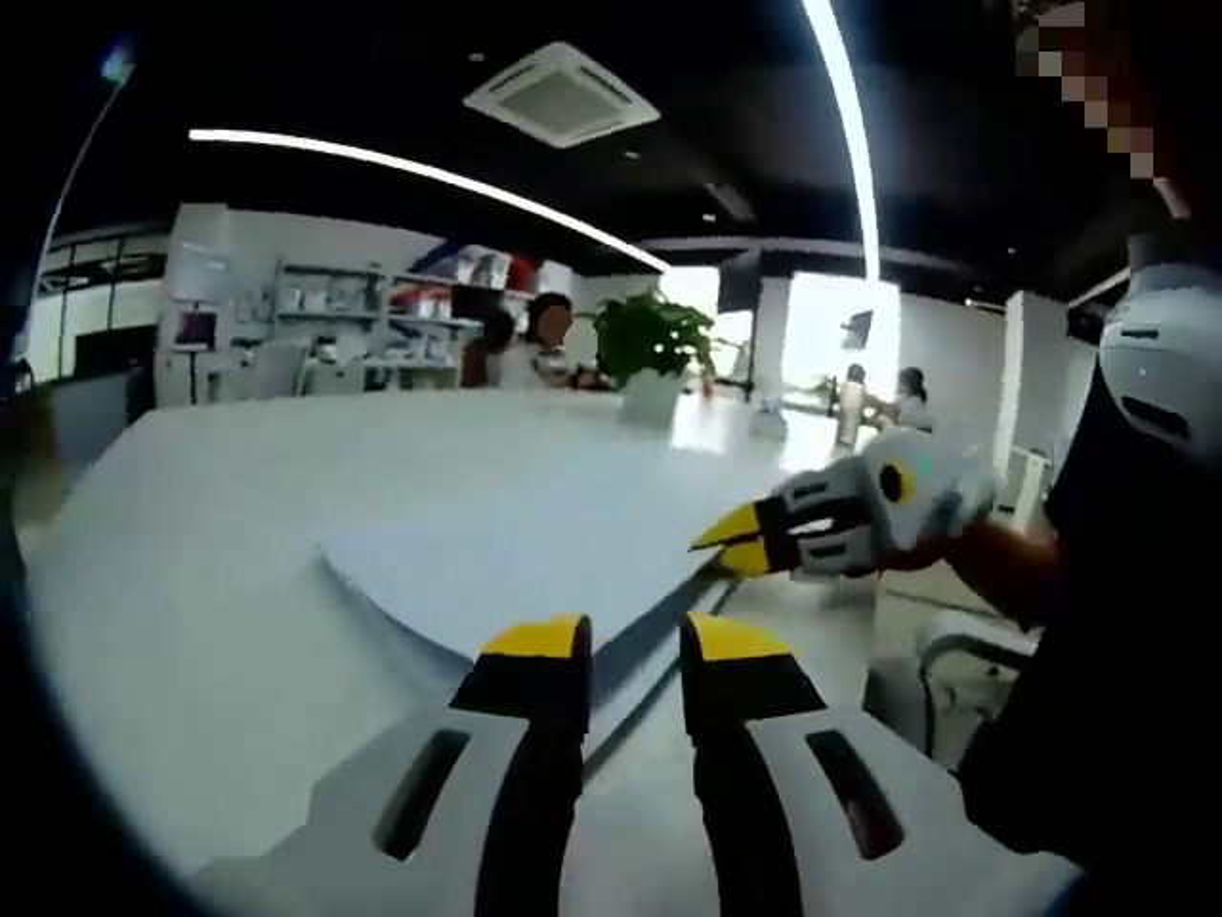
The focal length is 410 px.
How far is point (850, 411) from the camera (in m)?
0.97
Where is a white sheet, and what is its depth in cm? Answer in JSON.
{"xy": [583, 539], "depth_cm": 28.1}
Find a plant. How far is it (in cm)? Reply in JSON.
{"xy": [646, 333], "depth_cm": 90.2}
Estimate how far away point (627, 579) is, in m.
0.23
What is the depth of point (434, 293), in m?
4.75
